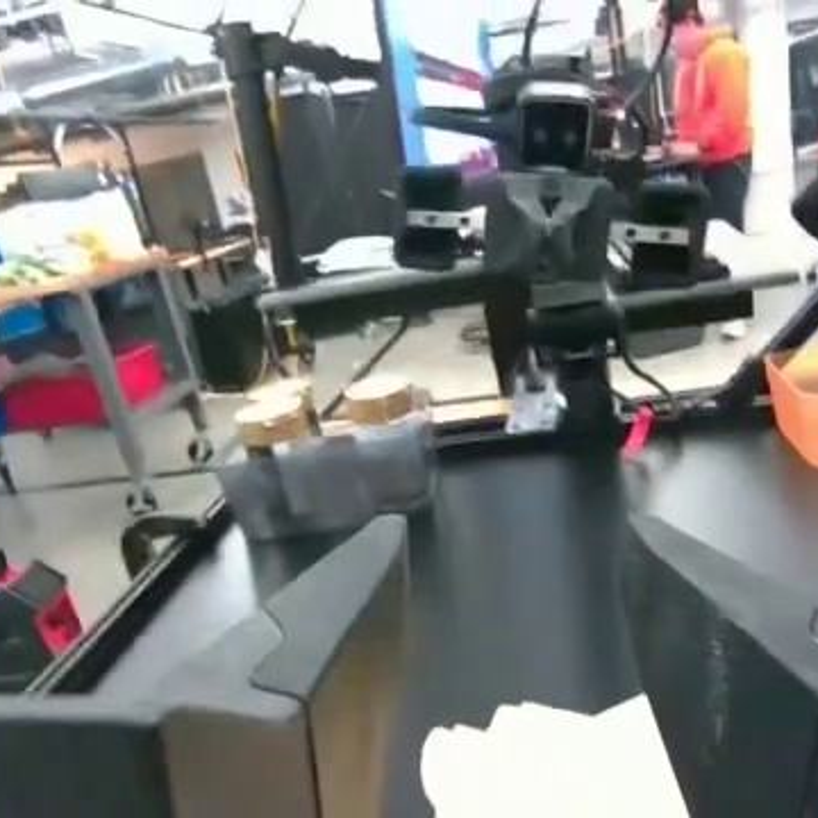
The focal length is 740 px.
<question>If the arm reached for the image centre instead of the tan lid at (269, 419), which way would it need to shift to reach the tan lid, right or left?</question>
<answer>left</answer>
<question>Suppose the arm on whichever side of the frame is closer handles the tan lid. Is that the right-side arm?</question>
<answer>no</answer>
